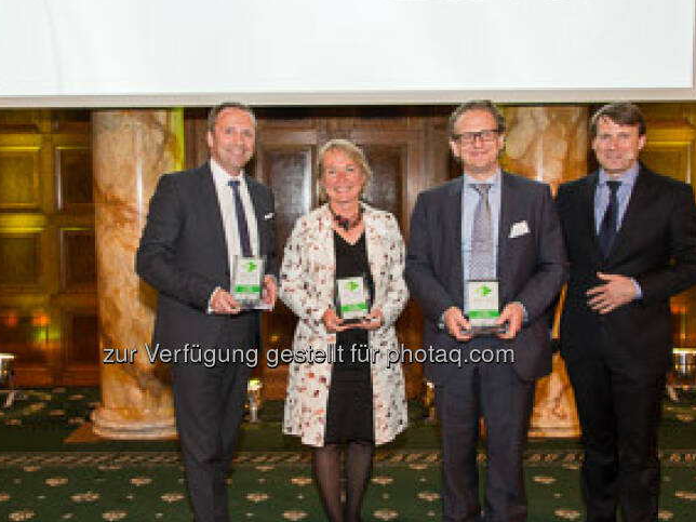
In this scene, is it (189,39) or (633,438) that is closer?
(633,438)

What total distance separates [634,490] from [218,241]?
5.23 ft

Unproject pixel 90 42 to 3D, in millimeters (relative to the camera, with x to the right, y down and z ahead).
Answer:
(-1097, -928, 3120)

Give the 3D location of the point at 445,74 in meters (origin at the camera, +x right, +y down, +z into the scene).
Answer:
(0.41, -0.78, 3.13)

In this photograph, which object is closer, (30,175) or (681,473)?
(681,473)

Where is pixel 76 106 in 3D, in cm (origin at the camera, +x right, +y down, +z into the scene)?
(-115, -65, 310)

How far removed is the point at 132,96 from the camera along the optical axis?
124 inches

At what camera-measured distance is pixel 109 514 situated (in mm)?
3085

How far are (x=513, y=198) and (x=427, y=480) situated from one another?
1639mm

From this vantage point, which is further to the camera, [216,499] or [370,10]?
[370,10]

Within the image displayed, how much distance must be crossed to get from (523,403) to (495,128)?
0.90 metres

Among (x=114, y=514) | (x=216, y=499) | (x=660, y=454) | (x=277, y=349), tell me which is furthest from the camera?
(x=277, y=349)

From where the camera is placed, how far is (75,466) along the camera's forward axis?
3.69 meters

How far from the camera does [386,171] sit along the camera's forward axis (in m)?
5.06

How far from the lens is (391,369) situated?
2.59 meters

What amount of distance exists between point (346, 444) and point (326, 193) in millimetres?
894

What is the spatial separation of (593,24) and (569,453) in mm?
2113

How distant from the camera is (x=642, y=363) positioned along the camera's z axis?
2.43 metres

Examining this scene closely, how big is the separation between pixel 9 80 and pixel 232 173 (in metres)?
1.36

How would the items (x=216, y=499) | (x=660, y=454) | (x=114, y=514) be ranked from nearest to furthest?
1. (x=216, y=499)
2. (x=114, y=514)
3. (x=660, y=454)

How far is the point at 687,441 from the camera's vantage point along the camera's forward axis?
13.5 ft

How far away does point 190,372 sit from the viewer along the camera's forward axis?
232 centimetres

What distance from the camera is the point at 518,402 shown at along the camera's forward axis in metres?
2.43
